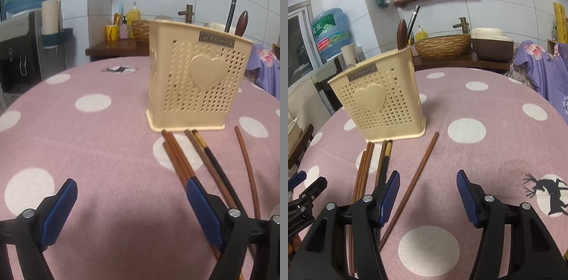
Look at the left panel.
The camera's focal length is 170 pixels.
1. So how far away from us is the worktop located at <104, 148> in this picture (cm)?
21.6 centimeters
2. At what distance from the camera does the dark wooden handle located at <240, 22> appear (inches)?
6.5 inches
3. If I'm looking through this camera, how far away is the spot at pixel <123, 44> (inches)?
31.9 inches
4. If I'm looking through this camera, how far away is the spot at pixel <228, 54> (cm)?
17.1 centimeters
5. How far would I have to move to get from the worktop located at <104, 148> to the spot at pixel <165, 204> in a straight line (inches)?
4.2 inches
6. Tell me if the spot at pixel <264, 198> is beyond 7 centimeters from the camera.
yes
